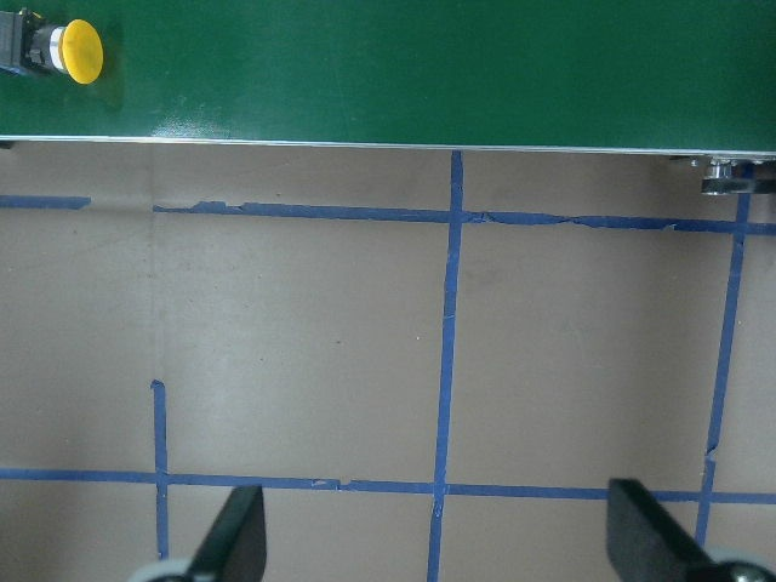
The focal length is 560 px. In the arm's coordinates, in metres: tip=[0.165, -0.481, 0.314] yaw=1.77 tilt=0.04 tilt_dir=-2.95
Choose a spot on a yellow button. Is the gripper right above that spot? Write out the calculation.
Yellow button: at (81, 45)
Spot straight below the gripper: (405, 330)
Error right in the image ≈ -0.210 m
Error up in the image ≈ 0.209 m
Image right, in the arm's axes = (cos(yaw), sin(yaw)) = (cos(1.77), sin(1.77)) = (-0.198, 0.980)
Image up, in the arm's axes = (-sin(yaw), cos(yaw)) = (-0.980, -0.198)
Move = error right · image right + error up · image up = -0.210 · (-0.198, 0.980) + 0.209 · (-0.980, -0.198) = (-0.163, -0.247) m
New position = tip + move = (0.165, -0.481) + (-0.163, -0.247) = (0.002, -0.728) m
Length of the move = √((-0.163)² + (-0.247)²) = 0.296 m
Lined up (within 0.02 m)? 0.296 ≥ 0.02, so no
